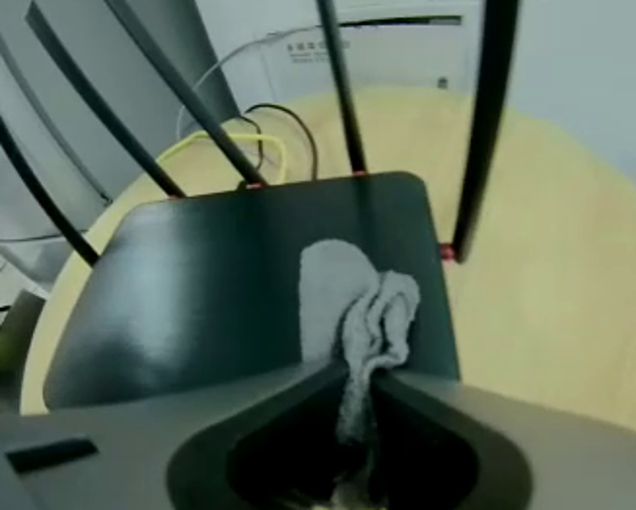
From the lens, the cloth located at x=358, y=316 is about 12.3 cm away.
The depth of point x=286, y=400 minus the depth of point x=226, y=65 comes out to -36.9 cm.
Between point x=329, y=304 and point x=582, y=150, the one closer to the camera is point x=329, y=304.
